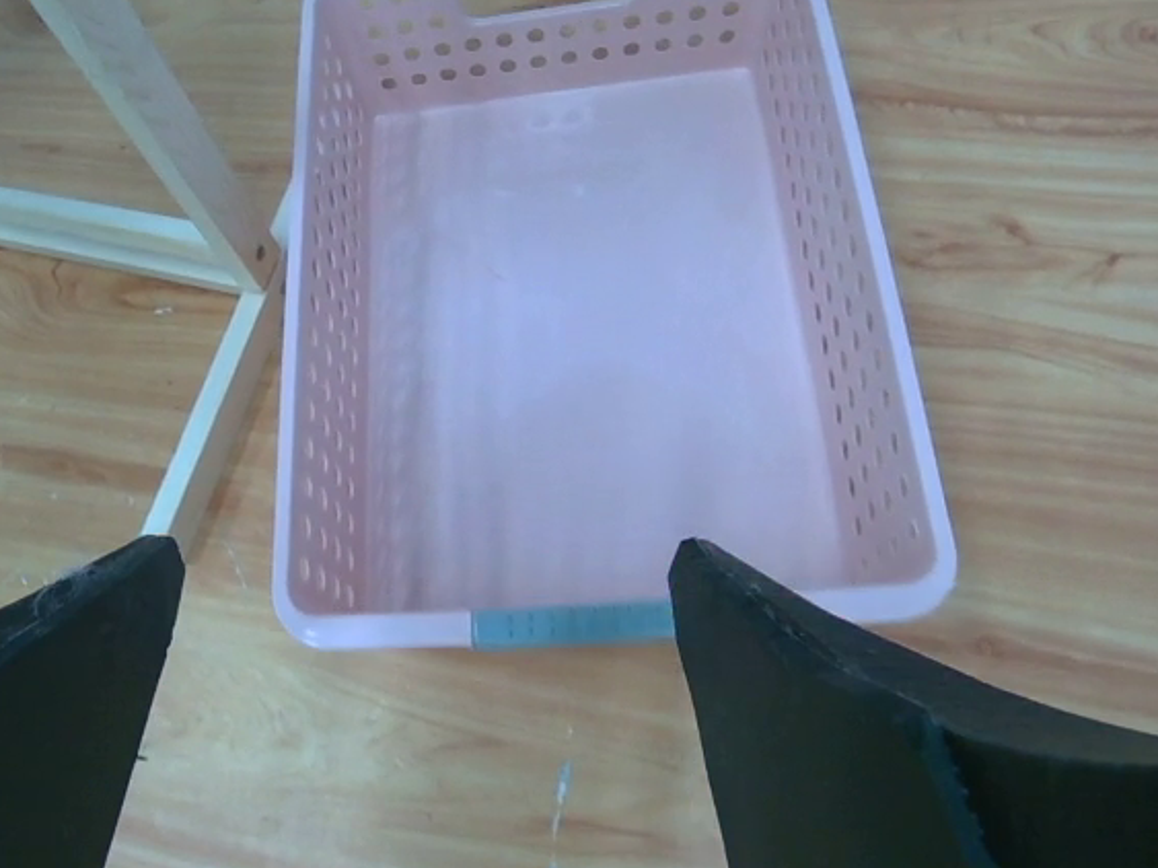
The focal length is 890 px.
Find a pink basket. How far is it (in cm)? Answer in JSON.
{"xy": [603, 367], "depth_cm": 38.4}
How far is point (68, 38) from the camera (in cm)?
26.4
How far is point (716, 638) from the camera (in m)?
0.124
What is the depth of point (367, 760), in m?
0.344
